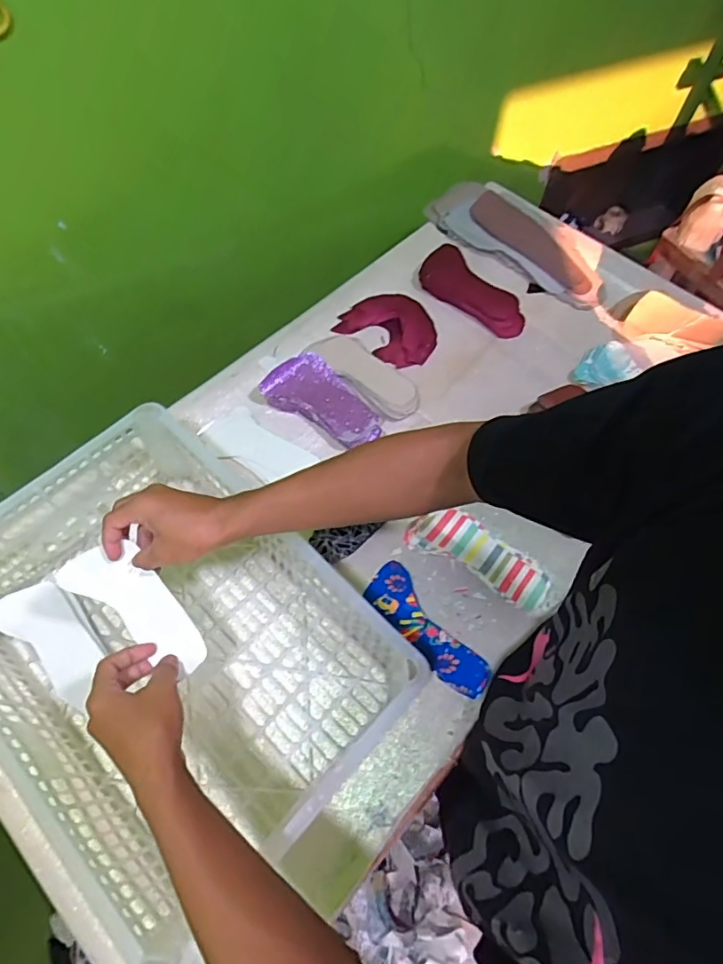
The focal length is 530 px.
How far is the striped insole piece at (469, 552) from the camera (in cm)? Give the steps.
Edges: (416, 519), (548, 593)
Actual size ≈ 19.2 cm
Apparent size = √((548 − 416)² + (593 − 519)²) = 151 px
Depth = focal length × actual size / apparent size = 530 × 19.2 / 151 = 67.4 cm
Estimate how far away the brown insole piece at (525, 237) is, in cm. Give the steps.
Edges: (475, 201), (595, 292)
Actual size ≈ 26.3 cm
Apparent size = √((595 − 475)² + (292 − 201)²) = 151 px
Depth = focal length × actual size / apparent size = 530 × 26.3 / 151 = 92.3 cm
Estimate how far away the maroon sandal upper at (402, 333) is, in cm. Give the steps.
Edges: (352, 306), (432, 353)
Actual size ≈ 14.9 cm
Apparent size = √((432 − 352)² + (353 − 306)²) = 93 px
Depth = focal length × actual size / apparent size = 530 × 14.9 / 93 = 84.9 cm
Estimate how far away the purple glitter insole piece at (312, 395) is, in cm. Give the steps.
Edges: (280, 364), (361, 445)
Actual size ≈ 16.7 cm
Apparent size = √((361 − 280)² + (445 − 364)²) = 115 px
Depth = focal length × actual size / apparent size = 530 × 16.7 / 115 = 77.0 cm
